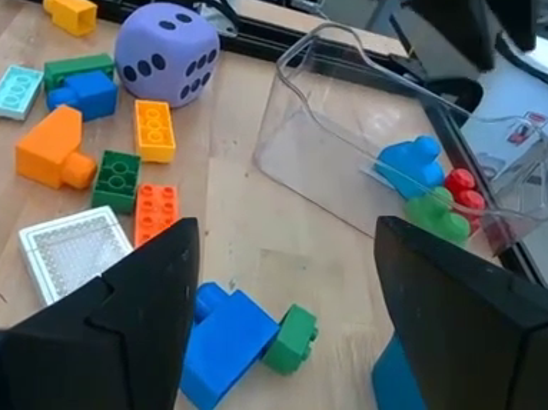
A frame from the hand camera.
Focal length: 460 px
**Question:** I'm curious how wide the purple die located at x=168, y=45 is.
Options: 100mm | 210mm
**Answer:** 100mm

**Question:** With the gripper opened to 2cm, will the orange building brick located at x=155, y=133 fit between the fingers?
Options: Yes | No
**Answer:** No

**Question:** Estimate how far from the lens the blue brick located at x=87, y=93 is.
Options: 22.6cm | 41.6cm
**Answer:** 41.6cm

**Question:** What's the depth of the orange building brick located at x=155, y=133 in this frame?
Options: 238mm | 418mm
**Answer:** 418mm

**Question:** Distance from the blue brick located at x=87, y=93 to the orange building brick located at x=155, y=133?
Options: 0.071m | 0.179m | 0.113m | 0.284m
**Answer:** 0.071m

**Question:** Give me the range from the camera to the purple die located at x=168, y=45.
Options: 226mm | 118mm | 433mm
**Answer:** 433mm

